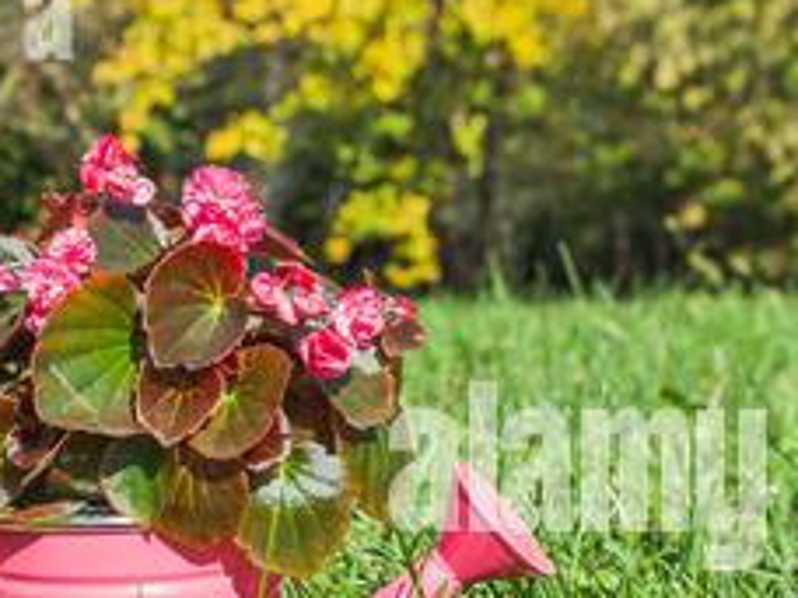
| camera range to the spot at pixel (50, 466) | 1.08 metres. |
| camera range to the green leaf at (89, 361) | 1.07 metres. |
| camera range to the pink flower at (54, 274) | 1.08 metres. |
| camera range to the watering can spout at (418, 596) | 1.17 metres. |
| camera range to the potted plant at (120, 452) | 1.08 metres. |
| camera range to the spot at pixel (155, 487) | 1.08 metres. |
